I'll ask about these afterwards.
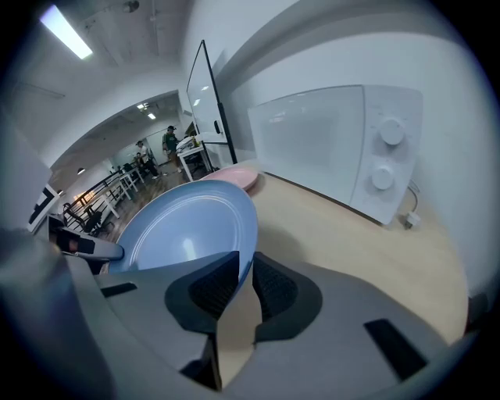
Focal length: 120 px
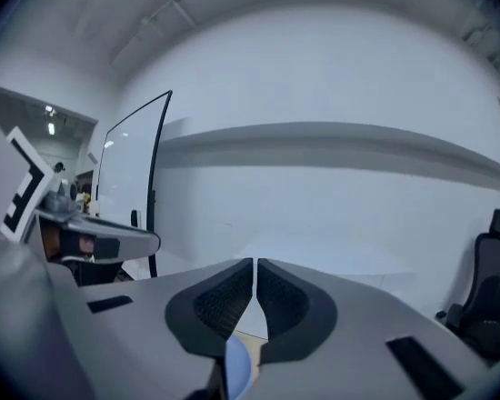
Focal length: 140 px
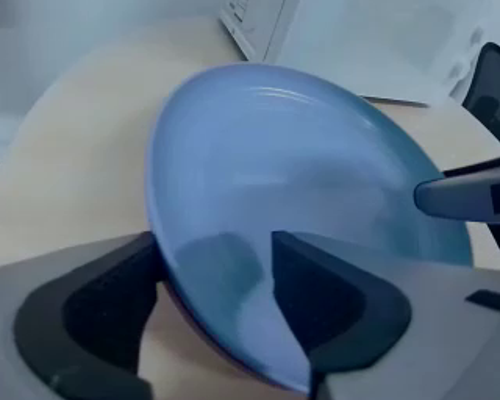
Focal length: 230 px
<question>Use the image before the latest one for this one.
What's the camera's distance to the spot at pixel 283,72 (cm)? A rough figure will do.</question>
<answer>52 centimetres</answer>
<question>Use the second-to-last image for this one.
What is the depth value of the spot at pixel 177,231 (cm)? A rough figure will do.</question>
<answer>95 centimetres</answer>
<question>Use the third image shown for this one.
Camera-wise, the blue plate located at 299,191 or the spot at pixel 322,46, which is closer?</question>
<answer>The blue plate located at 299,191</answer>
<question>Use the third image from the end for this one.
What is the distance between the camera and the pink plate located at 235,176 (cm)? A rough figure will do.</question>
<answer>51 centimetres</answer>
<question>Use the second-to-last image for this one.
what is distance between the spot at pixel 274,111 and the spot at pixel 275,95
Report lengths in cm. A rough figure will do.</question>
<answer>10 centimetres</answer>
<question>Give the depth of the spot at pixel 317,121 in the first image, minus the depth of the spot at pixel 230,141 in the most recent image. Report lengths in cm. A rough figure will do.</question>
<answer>5 centimetres</answer>
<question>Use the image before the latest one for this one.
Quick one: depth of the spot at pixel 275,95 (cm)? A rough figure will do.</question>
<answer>54 centimetres</answer>
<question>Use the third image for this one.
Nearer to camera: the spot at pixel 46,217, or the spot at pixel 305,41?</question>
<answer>The spot at pixel 46,217</answer>
